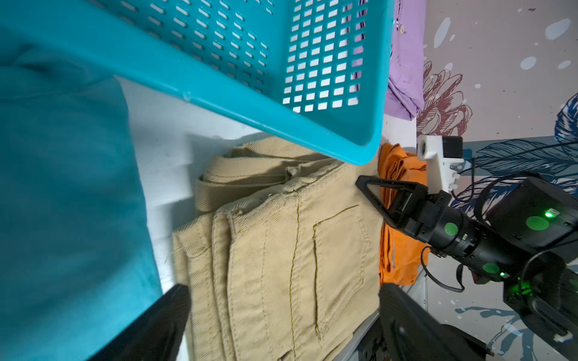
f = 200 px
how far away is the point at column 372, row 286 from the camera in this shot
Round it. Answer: 34 cm.
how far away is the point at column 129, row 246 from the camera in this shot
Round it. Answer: 14 cm.
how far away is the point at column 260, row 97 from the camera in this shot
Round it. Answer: 10 cm.
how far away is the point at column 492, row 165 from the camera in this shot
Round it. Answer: 51 cm.
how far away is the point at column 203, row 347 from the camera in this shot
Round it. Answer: 16 cm.
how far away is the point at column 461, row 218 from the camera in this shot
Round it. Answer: 26 cm.
